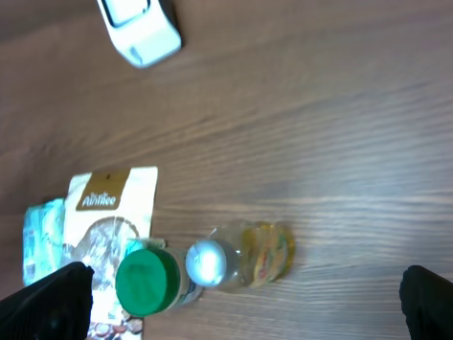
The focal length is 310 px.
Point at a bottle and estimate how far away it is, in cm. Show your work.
Pixel: (156, 287)
Endpoints: (146, 249), (164, 309)
Size in the image = √((164 - 146)² + (309 - 249)²) = 63 px
True size ≈ 6.4 cm
Depth = focal length · true size / size in the image = 310 · 6.4 / 63 = 31.5 cm
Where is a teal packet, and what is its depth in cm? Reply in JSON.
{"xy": [43, 218], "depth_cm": 46.4}
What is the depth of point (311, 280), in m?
0.337
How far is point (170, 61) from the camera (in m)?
0.478
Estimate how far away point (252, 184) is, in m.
0.386
